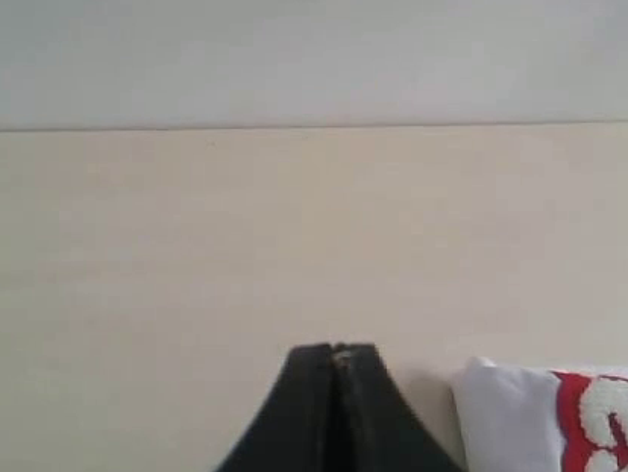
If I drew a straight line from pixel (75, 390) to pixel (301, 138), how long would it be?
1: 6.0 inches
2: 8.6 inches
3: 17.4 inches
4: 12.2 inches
2
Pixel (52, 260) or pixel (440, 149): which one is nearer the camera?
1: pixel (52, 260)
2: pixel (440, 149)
1
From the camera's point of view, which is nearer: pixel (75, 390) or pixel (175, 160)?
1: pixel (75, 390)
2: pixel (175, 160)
1
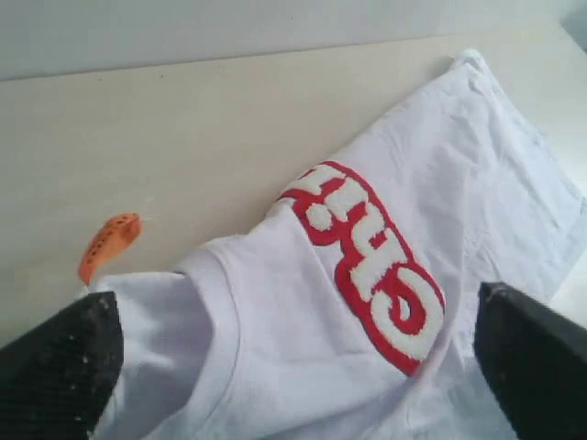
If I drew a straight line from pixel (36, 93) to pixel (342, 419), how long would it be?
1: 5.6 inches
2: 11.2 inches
2
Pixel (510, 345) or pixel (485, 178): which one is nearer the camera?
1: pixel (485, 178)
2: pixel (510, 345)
2
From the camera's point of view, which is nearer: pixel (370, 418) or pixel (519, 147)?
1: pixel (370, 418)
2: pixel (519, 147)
1
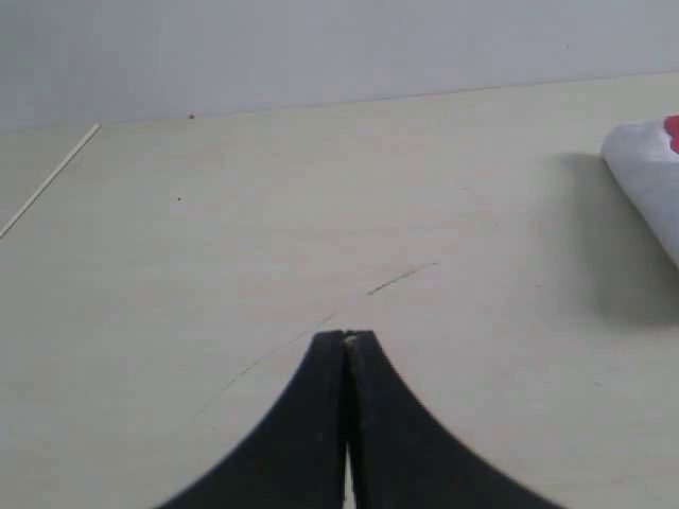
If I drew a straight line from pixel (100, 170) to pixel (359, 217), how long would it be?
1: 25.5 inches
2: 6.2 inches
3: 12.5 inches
3
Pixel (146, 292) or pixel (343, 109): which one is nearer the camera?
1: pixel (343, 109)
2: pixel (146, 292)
2
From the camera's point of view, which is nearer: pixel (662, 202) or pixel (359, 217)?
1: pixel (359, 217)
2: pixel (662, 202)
2
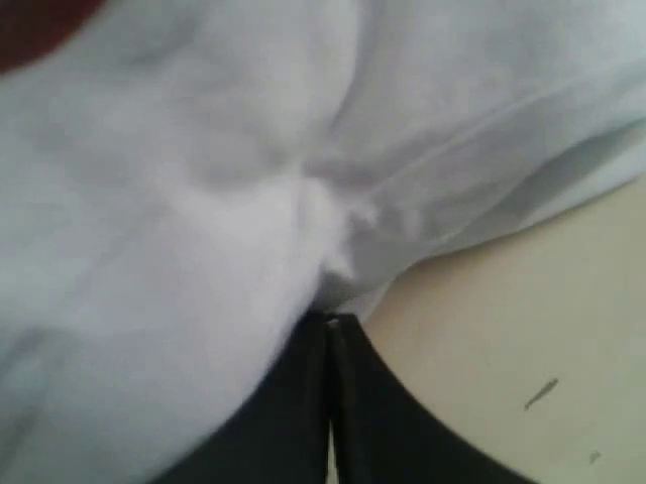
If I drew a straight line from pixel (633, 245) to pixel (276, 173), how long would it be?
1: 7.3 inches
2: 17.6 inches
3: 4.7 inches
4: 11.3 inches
3
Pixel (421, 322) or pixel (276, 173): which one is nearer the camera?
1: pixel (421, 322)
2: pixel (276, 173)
2
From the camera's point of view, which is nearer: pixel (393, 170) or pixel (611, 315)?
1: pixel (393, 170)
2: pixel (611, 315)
1
